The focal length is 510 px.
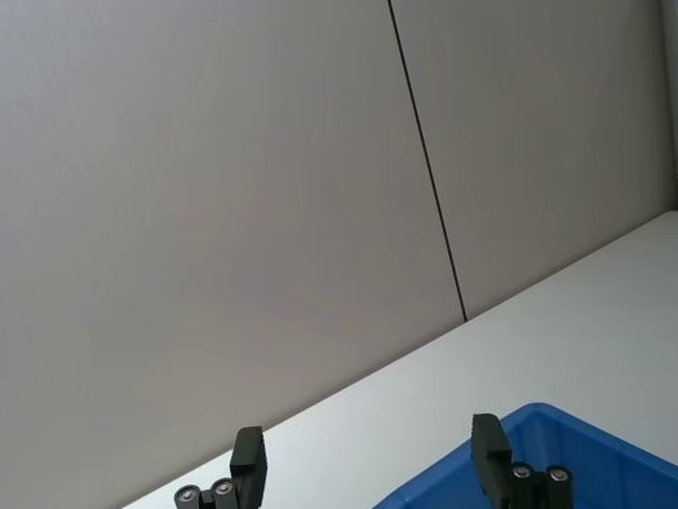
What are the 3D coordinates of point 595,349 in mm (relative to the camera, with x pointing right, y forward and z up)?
(264, 517, -98)

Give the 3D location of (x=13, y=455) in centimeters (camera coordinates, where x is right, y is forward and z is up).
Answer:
(-29.3, 45.0, -18.1)

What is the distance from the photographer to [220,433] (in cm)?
53.2

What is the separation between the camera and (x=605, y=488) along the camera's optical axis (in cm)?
31.8

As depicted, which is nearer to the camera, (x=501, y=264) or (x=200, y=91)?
(x=200, y=91)

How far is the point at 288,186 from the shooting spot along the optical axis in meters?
0.530

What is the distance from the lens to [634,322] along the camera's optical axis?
1.780 feet

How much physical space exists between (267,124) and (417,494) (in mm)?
365

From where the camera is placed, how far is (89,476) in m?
0.480

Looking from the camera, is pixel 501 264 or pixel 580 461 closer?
pixel 580 461

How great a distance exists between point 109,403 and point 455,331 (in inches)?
15.57

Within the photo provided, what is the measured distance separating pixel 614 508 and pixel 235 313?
36.4cm

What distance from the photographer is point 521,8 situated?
24.49 inches

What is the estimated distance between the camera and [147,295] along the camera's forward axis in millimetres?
484

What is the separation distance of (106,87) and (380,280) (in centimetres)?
34.0

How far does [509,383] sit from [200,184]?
361 millimetres

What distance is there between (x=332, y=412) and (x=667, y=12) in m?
0.702

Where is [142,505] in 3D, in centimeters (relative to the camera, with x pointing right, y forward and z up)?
(-18.8, 47.7, -24.0)

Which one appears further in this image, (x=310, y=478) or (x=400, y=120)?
(x=400, y=120)

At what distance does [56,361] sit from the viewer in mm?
456

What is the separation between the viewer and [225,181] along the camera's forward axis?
0.502m

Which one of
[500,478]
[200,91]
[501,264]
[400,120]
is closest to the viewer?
[500,478]

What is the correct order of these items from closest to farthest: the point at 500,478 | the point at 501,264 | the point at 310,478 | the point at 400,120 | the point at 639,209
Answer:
the point at 500,478
the point at 310,478
the point at 400,120
the point at 501,264
the point at 639,209
